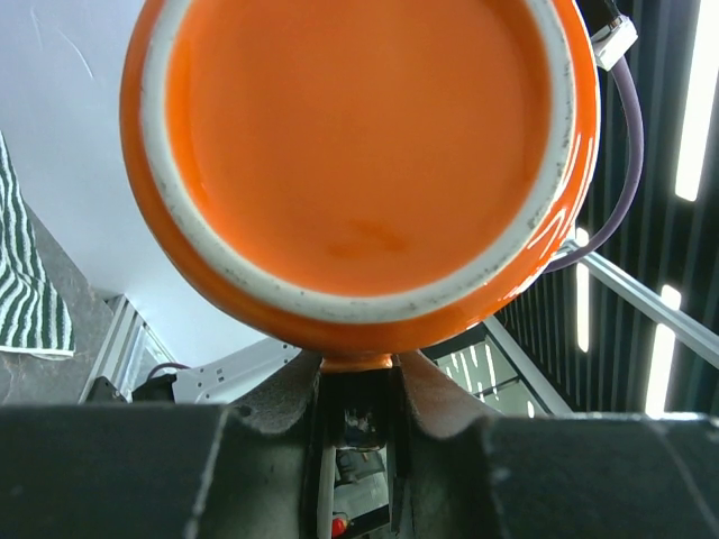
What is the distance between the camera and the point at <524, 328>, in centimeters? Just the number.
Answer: 447
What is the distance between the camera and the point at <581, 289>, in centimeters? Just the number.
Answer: 335
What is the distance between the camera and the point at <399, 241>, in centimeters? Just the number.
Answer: 8
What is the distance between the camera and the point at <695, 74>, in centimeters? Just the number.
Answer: 189
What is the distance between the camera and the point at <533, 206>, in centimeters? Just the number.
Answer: 8
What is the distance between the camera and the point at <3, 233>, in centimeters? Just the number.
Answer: 53
